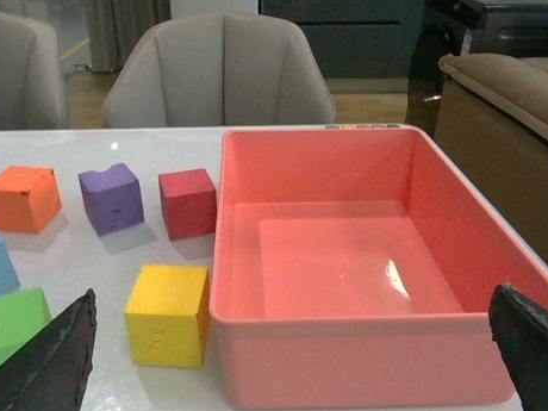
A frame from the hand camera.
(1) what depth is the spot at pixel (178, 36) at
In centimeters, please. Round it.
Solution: 96 cm
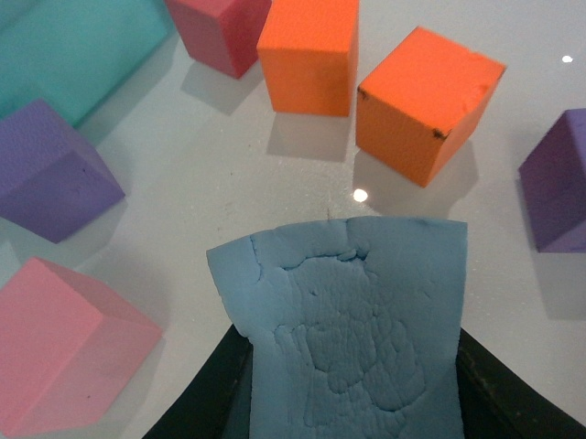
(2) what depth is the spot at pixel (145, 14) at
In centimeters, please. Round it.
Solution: 32 cm
